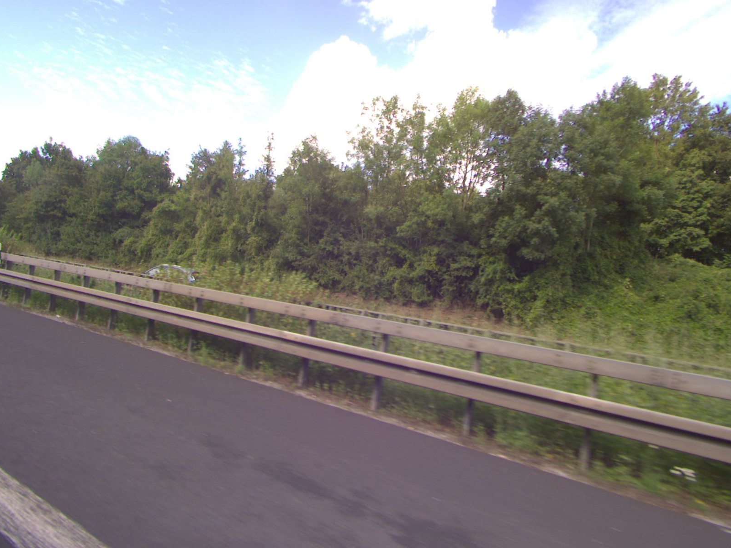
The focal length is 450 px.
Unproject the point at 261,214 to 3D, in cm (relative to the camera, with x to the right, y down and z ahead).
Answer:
(-791, -436, 3440)

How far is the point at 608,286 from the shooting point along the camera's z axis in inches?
1000

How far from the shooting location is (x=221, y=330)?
294 inches

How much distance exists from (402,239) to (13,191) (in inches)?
2255

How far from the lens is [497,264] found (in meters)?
24.8

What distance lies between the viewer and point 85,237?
47.4 meters

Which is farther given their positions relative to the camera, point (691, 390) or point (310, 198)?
point (310, 198)

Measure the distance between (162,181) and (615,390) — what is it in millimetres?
47575

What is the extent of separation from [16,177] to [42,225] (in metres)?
25.5

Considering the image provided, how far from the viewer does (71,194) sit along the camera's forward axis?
49114 mm

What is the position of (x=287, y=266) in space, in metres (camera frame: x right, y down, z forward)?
(-5.83, -0.56, 33.74)

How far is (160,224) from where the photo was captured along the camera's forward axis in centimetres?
4128

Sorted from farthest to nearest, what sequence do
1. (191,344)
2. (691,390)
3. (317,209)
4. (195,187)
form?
(195,187) > (317,209) > (191,344) > (691,390)

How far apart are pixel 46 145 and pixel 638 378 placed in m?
86.1

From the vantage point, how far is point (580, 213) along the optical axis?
21.9 m

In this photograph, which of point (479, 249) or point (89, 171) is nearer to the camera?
point (479, 249)

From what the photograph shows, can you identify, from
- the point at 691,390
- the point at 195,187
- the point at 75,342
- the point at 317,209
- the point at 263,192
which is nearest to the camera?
the point at 691,390

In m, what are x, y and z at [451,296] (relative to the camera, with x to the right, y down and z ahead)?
(5.36, 1.36, 28.09)

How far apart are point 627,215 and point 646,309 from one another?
5.91 metres

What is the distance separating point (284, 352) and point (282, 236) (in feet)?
88.9

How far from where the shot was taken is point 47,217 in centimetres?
5066

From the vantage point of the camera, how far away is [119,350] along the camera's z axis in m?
7.16

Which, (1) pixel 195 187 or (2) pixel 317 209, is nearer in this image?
(2) pixel 317 209
